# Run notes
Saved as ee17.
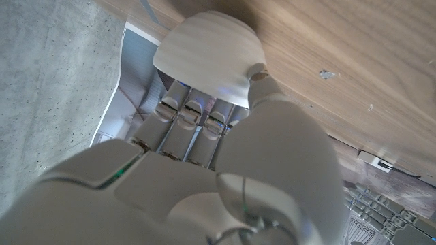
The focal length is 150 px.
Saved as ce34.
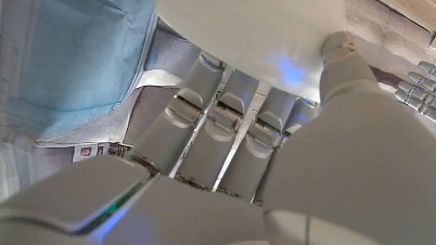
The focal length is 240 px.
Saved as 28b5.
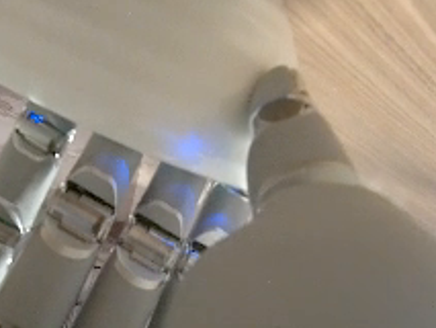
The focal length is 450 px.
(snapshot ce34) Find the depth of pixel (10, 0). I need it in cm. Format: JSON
{"result_cm": 55}

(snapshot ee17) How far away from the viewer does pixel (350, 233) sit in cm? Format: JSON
{"result_cm": 87}

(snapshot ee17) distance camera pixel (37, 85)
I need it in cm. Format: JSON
{"result_cm": 39}

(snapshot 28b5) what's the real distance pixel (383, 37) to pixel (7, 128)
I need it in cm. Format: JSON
{"result_cm": 51}

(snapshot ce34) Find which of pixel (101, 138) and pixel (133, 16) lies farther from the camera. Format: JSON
{"result": "pixel (101, 138)"}

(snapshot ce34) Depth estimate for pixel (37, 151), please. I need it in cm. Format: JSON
{"result_cm": 62}

